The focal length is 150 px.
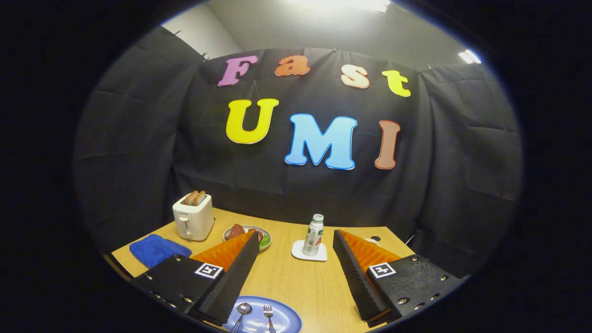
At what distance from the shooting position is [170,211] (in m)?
0.843

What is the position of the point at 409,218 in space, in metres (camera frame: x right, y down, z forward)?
(0.642, 0.329, 0.654)

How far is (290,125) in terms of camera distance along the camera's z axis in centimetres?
73.5

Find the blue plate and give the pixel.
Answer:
[288, 321]

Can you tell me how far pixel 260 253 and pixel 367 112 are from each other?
86.9 centimetres

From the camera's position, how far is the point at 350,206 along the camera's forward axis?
751 mm

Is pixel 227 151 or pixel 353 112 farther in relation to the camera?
pixel 227 151

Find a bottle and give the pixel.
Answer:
(314,234)

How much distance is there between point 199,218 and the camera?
0.470 metres

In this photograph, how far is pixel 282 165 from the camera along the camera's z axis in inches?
30.20

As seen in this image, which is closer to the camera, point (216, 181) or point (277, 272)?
point (277, 272)

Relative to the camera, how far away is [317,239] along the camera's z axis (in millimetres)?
487

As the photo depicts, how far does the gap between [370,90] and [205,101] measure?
978 millimetres

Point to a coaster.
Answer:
(321, 254)

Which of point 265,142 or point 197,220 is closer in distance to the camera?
point 197,220

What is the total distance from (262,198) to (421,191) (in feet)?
2.903

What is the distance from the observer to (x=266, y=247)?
1.721 feet

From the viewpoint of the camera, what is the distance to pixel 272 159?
0.770 meters

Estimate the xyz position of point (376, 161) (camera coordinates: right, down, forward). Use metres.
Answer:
(0.402, -0.032, 0.702)

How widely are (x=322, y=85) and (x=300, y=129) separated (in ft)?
0.970
